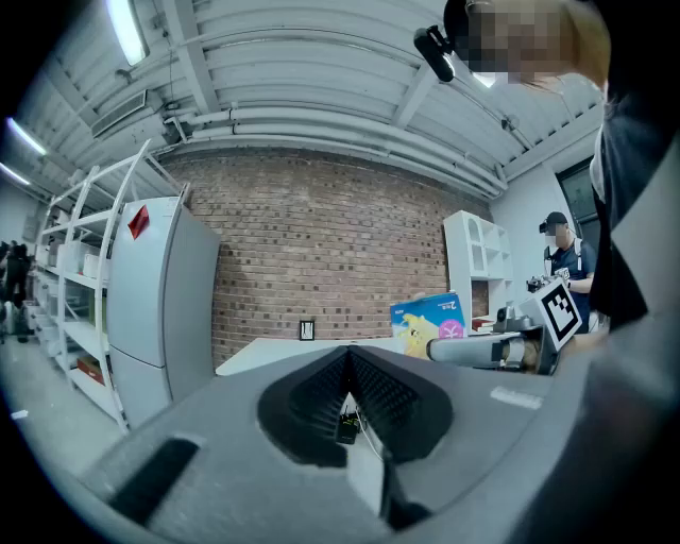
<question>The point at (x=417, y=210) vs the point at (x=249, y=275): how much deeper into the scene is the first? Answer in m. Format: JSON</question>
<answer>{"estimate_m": 0.41}</answer>
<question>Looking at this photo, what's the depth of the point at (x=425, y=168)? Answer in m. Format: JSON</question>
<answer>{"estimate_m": 1.51}</answer>
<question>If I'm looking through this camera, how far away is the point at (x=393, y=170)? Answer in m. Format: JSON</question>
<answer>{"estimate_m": 1.58}</answer>
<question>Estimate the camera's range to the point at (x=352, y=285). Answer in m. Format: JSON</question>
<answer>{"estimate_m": 1.29}</answer>
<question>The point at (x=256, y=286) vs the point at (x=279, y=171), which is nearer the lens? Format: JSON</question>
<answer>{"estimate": "point at (x=256, y=286)"}</answer>
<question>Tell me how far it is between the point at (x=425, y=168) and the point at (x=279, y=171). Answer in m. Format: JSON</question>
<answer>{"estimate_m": 1.55}</answer>
